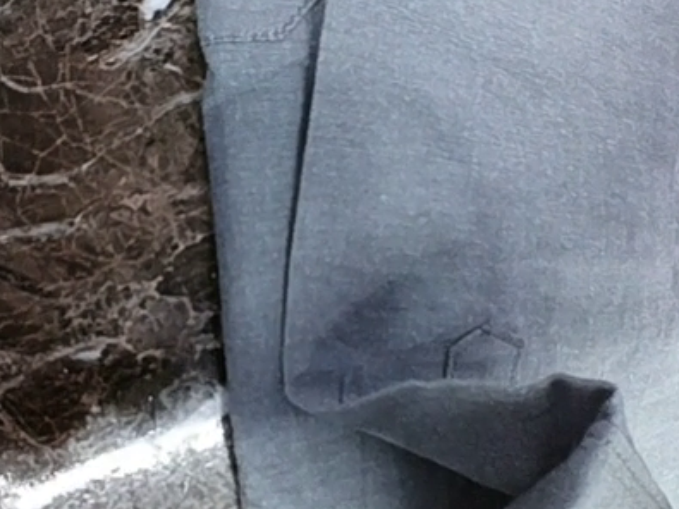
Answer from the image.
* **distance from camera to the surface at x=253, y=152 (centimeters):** 12.3
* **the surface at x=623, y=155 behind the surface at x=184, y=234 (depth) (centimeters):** 6.0
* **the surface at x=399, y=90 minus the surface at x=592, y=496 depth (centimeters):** 3.7
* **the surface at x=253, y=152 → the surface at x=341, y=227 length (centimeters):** 2.7
